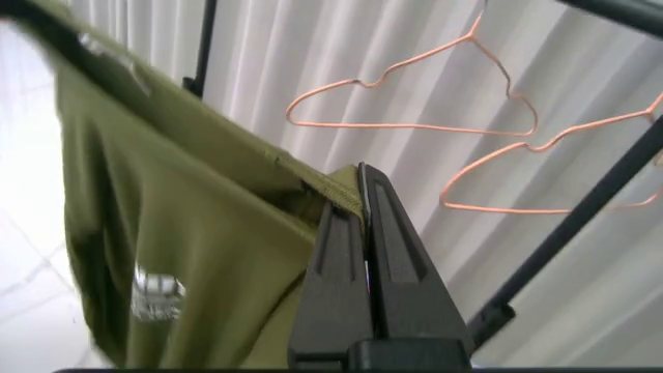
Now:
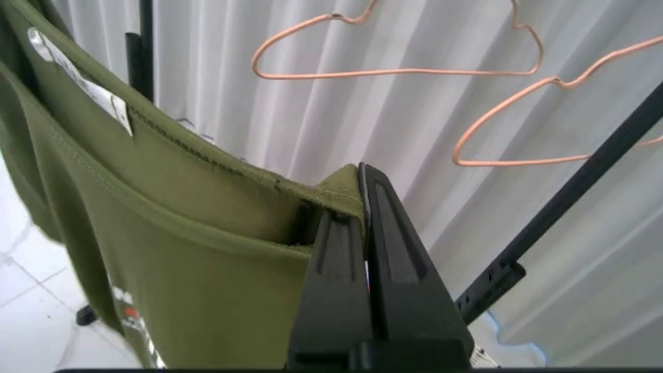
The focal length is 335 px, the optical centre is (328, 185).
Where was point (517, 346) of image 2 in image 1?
out of view
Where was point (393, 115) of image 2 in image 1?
[408, 165]
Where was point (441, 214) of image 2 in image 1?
[451, 264]
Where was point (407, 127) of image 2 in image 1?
[422, 178]
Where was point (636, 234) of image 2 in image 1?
[648, 300]
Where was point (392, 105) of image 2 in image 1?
[408, 156]
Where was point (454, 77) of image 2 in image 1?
[467, 134]
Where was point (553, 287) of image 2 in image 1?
[564, 349]
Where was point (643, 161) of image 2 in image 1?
[651, 226]
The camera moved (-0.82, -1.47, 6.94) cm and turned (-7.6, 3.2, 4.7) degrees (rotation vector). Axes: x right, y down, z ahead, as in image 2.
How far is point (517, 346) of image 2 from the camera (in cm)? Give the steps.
In image 1: out of view, so can't triangulate
Depth by eye ≈ 124.2 cm
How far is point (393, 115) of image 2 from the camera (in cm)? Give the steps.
In image 1: (408, 165)
Lens distortion: small
Without the rotation = (408, 165) rotated by (7.6, -3.2, -4.7) degrees = (386, 114)
Disparity in x = 386 - 393 = -7 px, too small to triangulate
Depth by eye ≈ 109.7 cm
